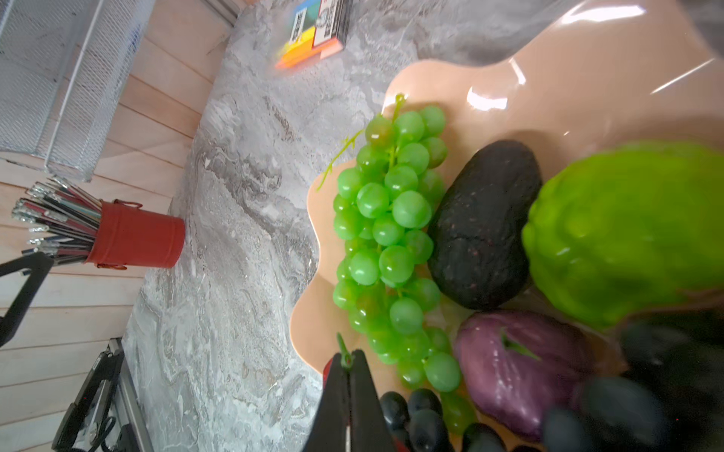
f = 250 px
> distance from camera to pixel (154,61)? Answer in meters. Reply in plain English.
Somewhere near 0.492 metres.
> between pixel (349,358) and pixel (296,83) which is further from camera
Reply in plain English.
It would be pixel (296,83).
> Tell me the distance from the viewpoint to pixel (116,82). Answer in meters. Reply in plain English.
Depth: 0.390 metres.
